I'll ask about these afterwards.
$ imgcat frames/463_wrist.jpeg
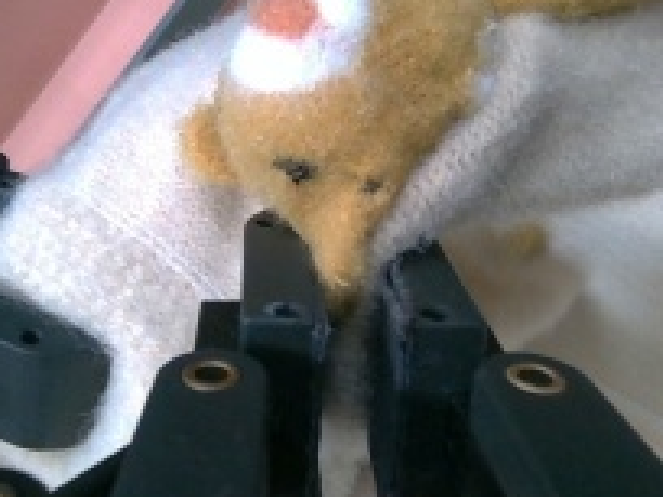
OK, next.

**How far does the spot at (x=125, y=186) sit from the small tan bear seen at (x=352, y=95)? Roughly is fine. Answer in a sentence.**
The segment joining the small tan bear seen at (x=352, y=95) and the spot at (x=125, y=186) has a length of 0.04 metres.

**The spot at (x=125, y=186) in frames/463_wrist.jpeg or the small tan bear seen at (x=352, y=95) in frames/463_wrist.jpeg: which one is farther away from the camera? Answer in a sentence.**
Comparing how far the spot at (x=125, y=186) in frames/463_wrist.jpeg and the small tan bear seen at (x=352, y=95) in frames/463_wrist.jpeg are from the camera, the farther is the spot at (x=125, y=186) in frames/463_wrist.jpeg.

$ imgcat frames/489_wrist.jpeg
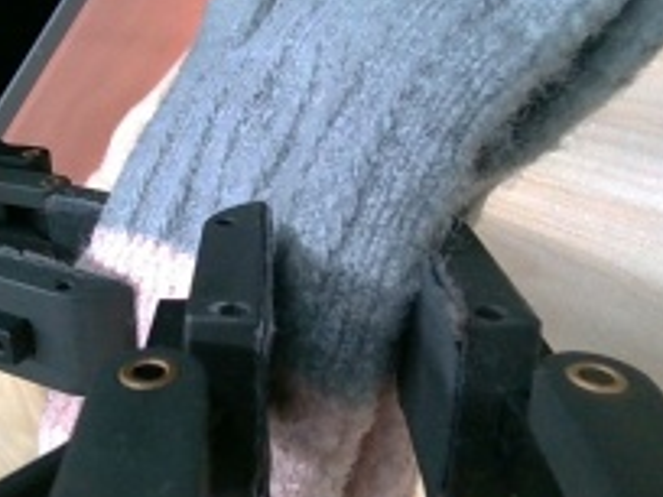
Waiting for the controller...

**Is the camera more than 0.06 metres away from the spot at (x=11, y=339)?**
yes

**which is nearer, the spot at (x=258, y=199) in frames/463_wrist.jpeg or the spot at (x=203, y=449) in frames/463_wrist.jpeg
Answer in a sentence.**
Of the spot at (x=258, y=199) in frames/463_wrist.jpeg and the spot at (x=203, y=449) in frames/463_wrist.jpeg, the shallower in depth is the spot at (x=203, y=449) in frames/463_wrist.jpeg.

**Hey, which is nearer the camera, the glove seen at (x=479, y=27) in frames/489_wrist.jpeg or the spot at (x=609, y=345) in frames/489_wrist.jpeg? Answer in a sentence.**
Between the glove seen at (x=479, y=27) in frames/489_wrist.jpeg and the spot at (x=609, y=345) in frames/489_wrist.jpeg, the lens is nearest to the glove seen at (x=479, y=27) in frames/489_wrist.jpeg.

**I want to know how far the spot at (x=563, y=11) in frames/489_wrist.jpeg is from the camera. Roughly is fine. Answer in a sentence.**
The depth of the spot at (x=563, y=11) in frames/489_wrist.jpeg is 0.09 metres.

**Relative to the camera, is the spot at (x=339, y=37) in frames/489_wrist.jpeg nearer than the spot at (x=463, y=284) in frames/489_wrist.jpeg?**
no

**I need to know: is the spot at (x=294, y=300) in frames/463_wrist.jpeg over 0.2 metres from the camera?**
no

